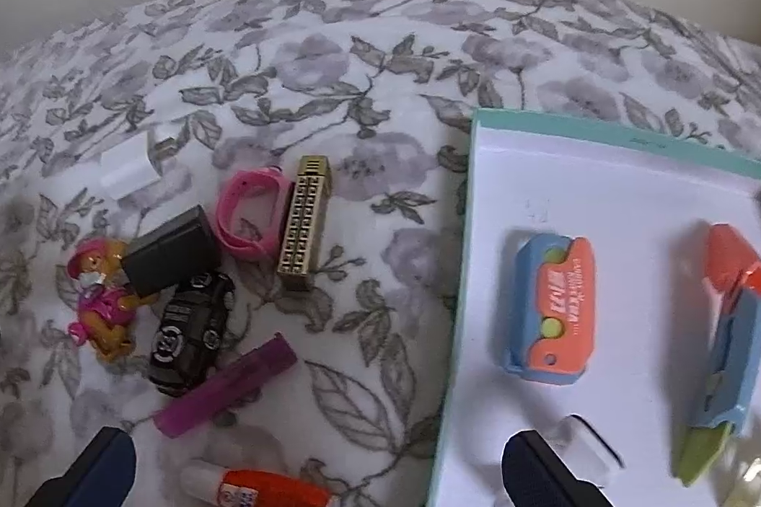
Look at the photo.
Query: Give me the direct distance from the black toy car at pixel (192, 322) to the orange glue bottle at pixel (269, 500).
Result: 3.8 inches
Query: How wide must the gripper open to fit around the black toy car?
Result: 1.3 inches
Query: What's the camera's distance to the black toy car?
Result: 8.7 inches
